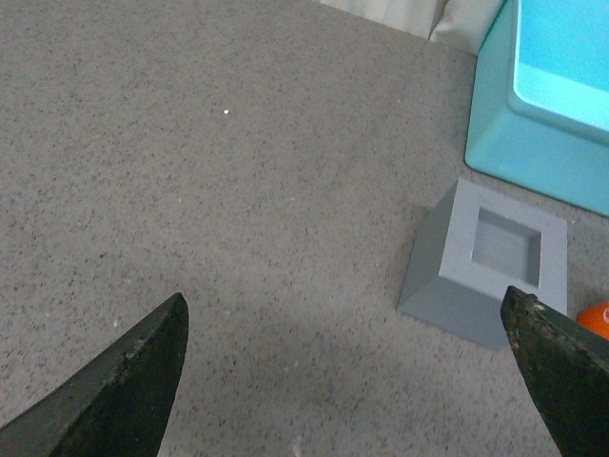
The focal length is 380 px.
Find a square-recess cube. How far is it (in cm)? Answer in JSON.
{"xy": [482, 242], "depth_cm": 28.1}
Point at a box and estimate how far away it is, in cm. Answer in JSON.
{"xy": [538, 135], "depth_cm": 34.0}
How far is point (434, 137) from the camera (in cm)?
42.5
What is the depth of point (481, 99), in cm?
41.9
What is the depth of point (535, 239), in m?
0.282
